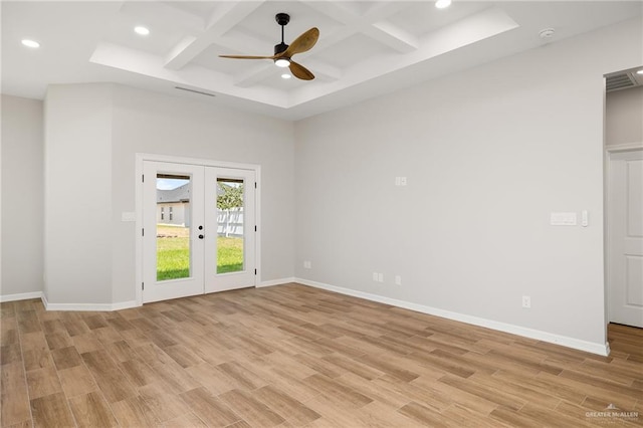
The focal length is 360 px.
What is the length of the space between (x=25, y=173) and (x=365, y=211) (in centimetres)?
530

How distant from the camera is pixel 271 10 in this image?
3648 mm

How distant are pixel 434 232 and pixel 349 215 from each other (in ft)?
5.30

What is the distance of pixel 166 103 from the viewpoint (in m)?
5.46

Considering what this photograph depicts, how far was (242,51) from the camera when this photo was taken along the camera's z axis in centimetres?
440

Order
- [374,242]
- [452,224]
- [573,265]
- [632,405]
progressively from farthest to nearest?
[374,242]
[452,224]
[573,265]
[632,405]

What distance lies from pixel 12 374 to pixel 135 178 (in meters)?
2.88

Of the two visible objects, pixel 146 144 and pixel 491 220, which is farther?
pixel 146 144

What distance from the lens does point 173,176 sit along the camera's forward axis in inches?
220

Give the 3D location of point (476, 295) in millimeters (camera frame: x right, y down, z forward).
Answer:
(1876, 990, 4309)

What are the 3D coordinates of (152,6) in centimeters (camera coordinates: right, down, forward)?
(-168, -206, 355)

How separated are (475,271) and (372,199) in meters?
1.90

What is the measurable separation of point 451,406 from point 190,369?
6.97ft

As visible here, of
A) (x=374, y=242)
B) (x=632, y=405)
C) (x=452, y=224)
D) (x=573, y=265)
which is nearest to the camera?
(x=632, y=405)

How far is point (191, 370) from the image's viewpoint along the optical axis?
306cm

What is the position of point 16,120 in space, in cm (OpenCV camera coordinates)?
(-464, -143, 542)

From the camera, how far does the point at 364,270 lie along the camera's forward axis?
18.7ft

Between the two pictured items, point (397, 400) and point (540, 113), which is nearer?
point (397, 400)

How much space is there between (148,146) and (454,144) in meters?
4.34

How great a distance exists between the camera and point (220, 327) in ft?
13.9

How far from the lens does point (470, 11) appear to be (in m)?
3.70

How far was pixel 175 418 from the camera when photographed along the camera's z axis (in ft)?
7.68

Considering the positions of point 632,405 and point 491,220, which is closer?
point 632,405
